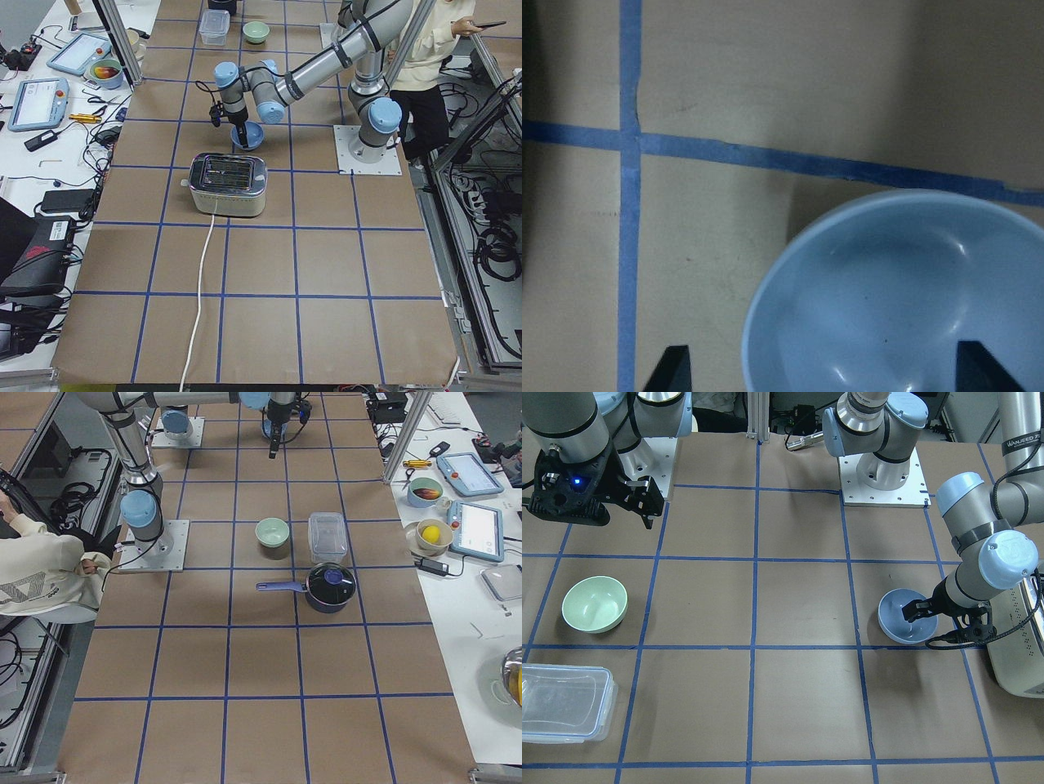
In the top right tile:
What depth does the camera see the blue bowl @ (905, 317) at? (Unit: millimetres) The depth is 210 mm.
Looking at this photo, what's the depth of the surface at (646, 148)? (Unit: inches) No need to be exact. It's roughly 8 in from the lens.
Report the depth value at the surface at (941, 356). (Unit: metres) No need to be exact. Looks like 0.21 m.
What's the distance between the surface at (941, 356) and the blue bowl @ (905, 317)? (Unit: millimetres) I get 26 mm.
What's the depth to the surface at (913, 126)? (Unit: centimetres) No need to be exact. Around 20 cm.
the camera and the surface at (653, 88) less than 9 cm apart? No.
